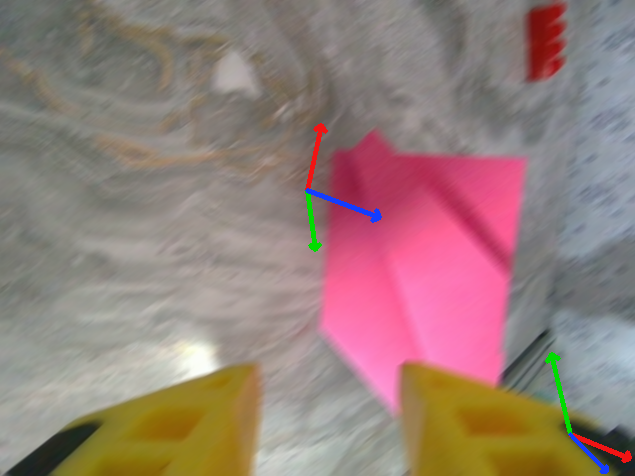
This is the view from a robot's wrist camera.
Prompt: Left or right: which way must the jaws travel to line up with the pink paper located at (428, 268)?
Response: right

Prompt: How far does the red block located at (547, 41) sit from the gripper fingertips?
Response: ~16.2 in

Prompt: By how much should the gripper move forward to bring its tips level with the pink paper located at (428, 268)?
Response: ~3.6 in

